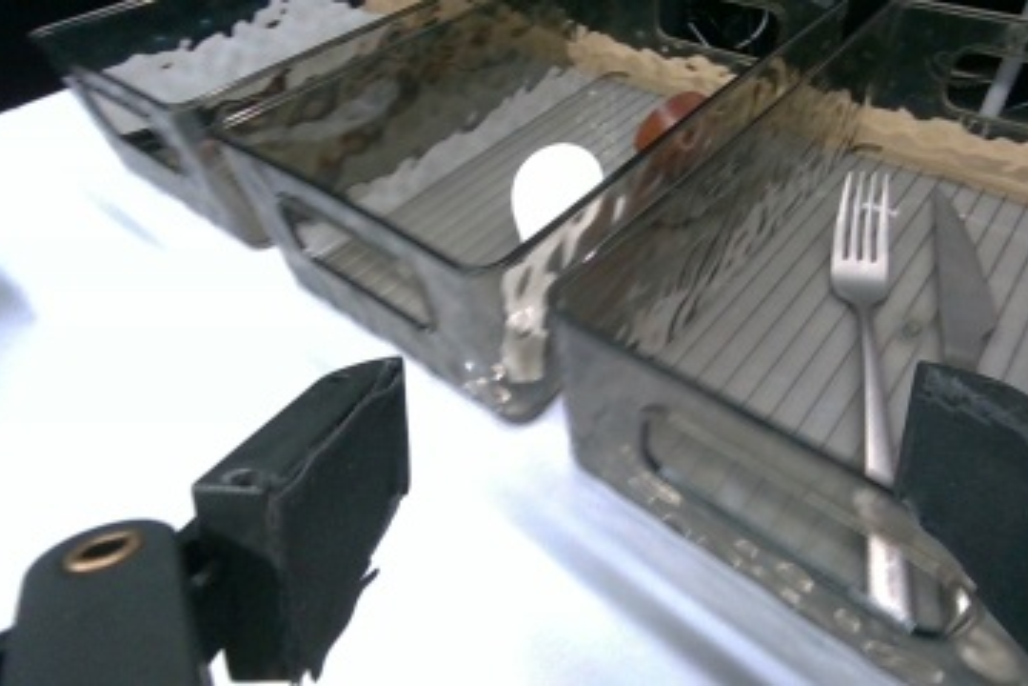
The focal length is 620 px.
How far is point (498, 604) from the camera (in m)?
0.187
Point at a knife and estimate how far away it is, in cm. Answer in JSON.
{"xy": [963, 281], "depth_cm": 26.3}
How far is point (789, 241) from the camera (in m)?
0.289
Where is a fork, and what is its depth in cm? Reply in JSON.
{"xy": [858, 258], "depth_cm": 27.3}
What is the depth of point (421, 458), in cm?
22.3
